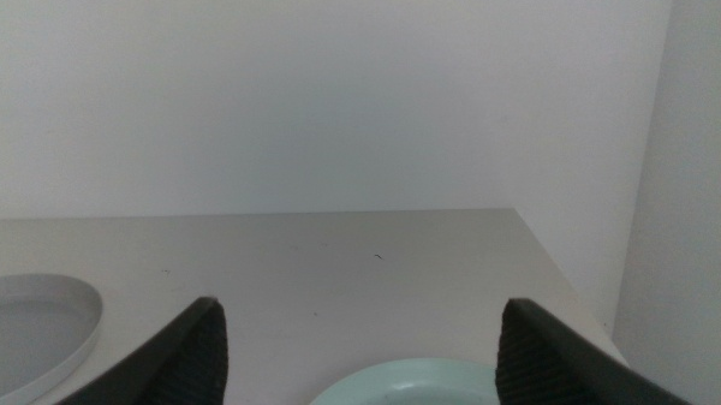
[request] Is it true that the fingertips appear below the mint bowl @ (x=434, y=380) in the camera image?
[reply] No.
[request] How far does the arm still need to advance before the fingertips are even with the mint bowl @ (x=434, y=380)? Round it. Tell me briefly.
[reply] Looking down the gripper's axis, the fingertips are behind the mint bowl @ (x=434, y=380) by 20 cm.
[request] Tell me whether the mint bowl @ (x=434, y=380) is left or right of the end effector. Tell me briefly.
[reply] Relative to my fingers, the mint bowl @ (x=434, y=380) is on my right.
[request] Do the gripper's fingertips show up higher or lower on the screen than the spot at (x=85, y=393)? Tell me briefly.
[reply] The gripper's fingertips are higher in the shot.
